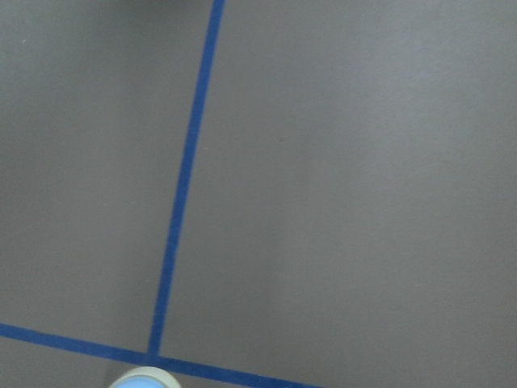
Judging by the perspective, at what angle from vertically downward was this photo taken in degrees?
approx. 8 degrees
